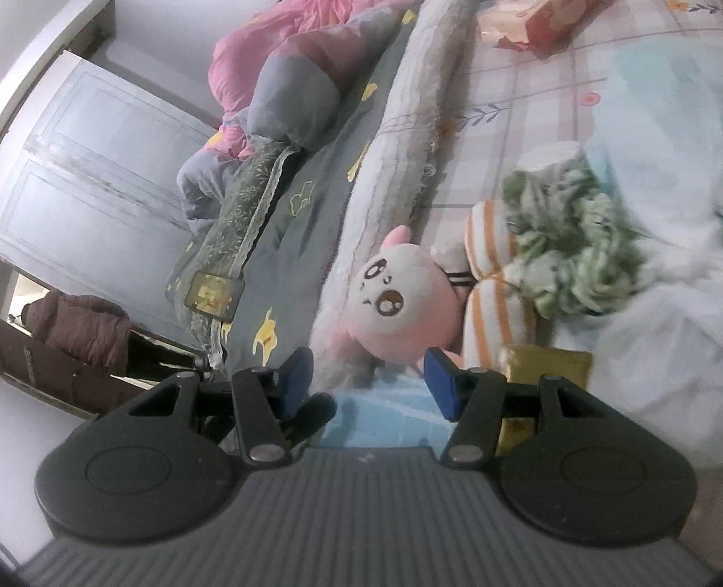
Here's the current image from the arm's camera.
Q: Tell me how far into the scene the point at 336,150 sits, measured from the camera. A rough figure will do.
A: It's roughly 48 cm from the lens.
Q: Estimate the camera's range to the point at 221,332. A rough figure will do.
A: The point at 221,332 sits about 55 cm away.
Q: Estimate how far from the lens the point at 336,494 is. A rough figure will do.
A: It's about 5 cm away.
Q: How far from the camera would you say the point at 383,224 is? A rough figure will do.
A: 32 cm or so.
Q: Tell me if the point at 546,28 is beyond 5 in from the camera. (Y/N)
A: Y
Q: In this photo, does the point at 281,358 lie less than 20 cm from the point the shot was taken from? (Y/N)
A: N
